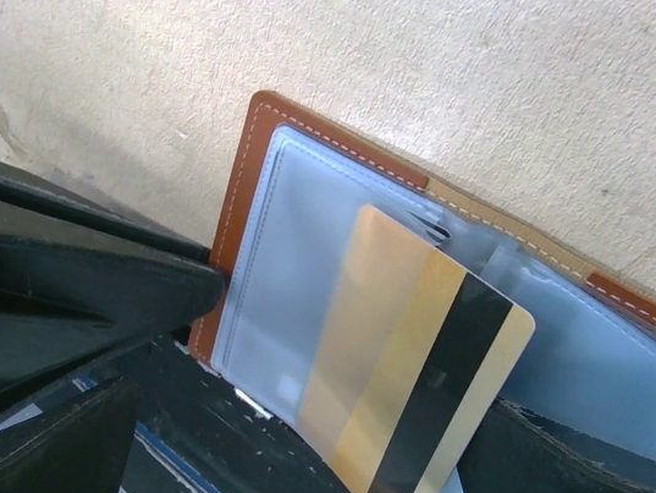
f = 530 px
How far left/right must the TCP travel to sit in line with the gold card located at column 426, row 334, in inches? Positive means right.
+1.3
